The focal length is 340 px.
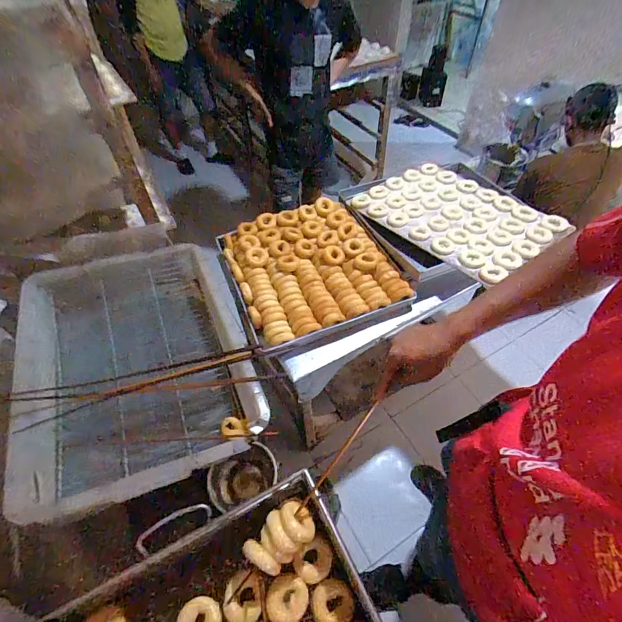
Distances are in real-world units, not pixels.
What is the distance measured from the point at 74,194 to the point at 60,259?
217 mm

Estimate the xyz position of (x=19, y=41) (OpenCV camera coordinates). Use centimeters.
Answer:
(-59.0, -54.5, 69.6)

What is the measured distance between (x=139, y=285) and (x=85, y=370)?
0.886 ft

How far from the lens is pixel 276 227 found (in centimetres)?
115.2

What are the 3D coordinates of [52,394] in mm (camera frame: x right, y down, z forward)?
(-554, 180, 739)

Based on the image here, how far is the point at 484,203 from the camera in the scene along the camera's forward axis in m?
1.162

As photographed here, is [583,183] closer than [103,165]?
No

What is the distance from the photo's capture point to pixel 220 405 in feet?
2.832

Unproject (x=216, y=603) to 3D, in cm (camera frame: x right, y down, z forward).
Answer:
(-16.8, 51.8, 61.0)

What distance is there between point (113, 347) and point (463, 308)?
3.378ft

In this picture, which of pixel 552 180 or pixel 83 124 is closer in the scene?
pixel 83 124

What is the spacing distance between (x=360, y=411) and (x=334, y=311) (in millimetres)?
678

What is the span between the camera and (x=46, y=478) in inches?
27.40

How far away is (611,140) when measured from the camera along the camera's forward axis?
1584 mm

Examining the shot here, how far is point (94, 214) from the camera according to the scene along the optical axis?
40.83 inches

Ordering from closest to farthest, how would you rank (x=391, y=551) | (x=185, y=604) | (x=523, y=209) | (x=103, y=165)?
1. (x=185, y=604)
2. (x=103, y=165)
3. (x=523, y=209)
4. (x=391, y=551)

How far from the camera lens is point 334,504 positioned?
136.3cm

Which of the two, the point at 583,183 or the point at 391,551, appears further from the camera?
the point at 583,183

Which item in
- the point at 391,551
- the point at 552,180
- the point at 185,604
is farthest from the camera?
the point at 552,180

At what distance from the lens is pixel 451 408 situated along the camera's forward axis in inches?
56.28

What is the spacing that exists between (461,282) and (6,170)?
4.100ft

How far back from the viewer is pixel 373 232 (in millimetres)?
1115

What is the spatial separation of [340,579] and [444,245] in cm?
86.4
